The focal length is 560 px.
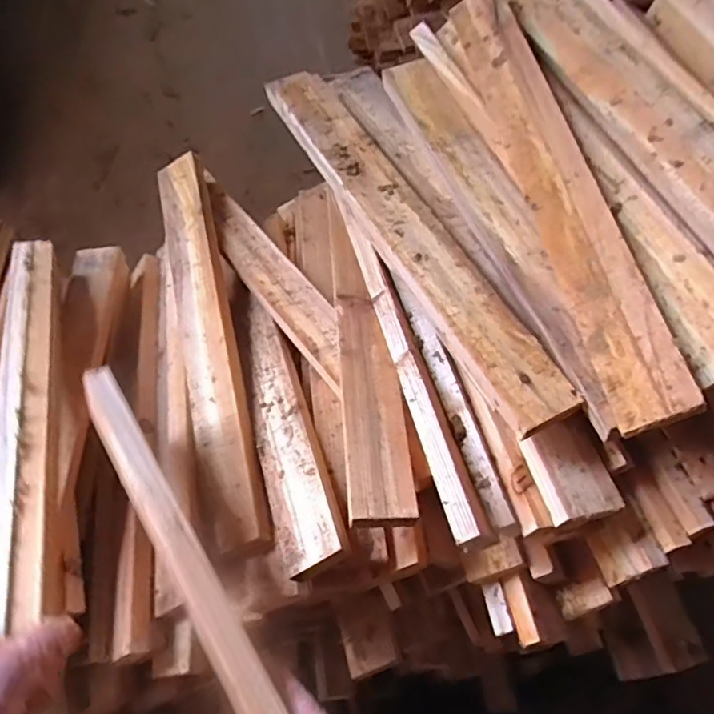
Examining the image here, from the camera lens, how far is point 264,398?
53.9 centimetres

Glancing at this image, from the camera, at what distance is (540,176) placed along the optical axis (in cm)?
47.0

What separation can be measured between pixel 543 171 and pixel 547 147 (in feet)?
0.08

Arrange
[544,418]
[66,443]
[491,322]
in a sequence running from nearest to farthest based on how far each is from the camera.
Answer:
1. [544,418]
2. [491,322]
3. [66,443]

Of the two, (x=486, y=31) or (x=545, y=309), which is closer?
(x=545, y=309)

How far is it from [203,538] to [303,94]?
465mm

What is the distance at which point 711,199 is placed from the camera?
0.40 metres

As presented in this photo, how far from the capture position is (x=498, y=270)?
1.590 ft

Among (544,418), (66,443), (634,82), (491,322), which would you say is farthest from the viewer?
(66,443)

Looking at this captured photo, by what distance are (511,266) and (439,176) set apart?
0.478 ft

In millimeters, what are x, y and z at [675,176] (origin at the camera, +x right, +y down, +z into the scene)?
(239, -133, 424)

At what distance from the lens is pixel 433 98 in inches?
23.92

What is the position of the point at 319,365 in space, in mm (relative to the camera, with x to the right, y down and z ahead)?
(-35, 11, 542)

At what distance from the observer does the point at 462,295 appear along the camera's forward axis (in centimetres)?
45.6

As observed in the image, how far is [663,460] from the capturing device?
0.43 metres

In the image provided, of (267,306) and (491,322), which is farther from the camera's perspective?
(267,306)

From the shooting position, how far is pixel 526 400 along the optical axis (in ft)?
1.30

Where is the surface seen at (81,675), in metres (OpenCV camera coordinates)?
(-0.293, 0.339, 0.571)

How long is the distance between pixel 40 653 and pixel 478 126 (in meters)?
0.56

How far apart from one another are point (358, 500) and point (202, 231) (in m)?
0.37

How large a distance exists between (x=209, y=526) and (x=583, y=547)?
0.33 meters

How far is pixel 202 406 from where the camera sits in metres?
0.54
